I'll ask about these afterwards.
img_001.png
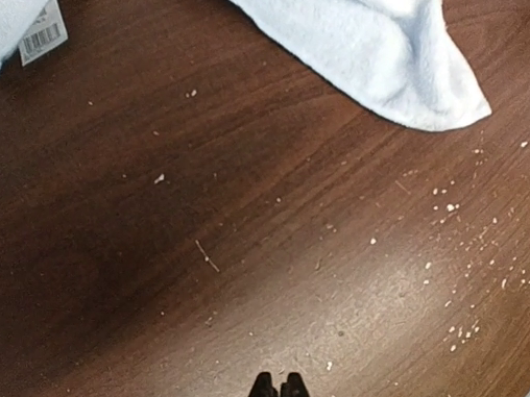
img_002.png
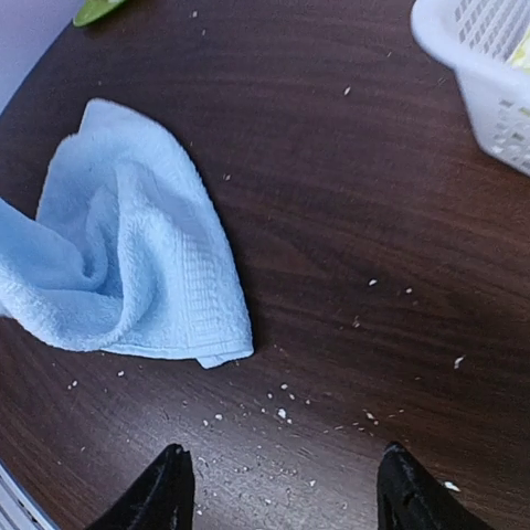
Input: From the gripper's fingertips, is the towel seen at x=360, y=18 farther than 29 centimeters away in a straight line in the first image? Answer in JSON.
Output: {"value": false}
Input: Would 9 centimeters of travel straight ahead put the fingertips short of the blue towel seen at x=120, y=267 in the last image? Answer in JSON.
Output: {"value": true}
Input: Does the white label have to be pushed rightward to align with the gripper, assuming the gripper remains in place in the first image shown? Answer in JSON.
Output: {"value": true}
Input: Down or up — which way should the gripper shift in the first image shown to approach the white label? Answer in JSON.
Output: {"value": "up"}
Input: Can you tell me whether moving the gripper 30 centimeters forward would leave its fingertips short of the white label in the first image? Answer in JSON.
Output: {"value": false}
